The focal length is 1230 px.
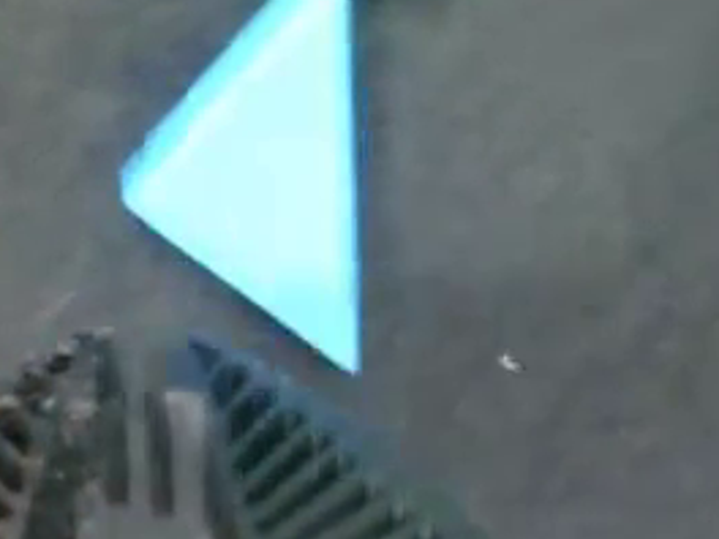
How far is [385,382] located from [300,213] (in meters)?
0.03

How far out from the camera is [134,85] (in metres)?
0.14

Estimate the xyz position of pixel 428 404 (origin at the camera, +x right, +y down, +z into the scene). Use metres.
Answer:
(0.009, 0.018, 0.166)

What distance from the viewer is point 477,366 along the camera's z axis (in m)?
0.16

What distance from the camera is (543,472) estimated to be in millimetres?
174

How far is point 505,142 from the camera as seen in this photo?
0.15m

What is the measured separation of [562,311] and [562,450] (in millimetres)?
22

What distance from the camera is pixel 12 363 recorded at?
150 millimetres

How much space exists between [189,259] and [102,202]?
13 millimetres

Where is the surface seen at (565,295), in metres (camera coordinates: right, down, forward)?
(0.026, 0.003, 0.162)

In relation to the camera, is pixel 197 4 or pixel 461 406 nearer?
pixel 197 4

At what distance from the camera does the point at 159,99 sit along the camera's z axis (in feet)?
0.46

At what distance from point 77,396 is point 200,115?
3.7 cm

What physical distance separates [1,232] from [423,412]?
0.198 feet

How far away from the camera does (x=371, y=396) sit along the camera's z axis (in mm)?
164

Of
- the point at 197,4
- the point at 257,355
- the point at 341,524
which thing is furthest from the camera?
the point at 257,355

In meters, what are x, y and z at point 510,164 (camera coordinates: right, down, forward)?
(0.018, -0.013, 0.151)

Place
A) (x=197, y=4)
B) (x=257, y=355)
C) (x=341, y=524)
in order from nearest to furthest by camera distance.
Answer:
1. (x=341, y=524)
2. (x=197, y=4)
3. (x=257, y=355)

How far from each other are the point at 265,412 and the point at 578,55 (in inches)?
2.27

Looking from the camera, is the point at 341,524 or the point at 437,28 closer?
the point at 341,524

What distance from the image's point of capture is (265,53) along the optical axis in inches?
5.28

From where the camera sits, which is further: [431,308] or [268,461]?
[431,308]

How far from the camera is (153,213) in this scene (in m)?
0.14
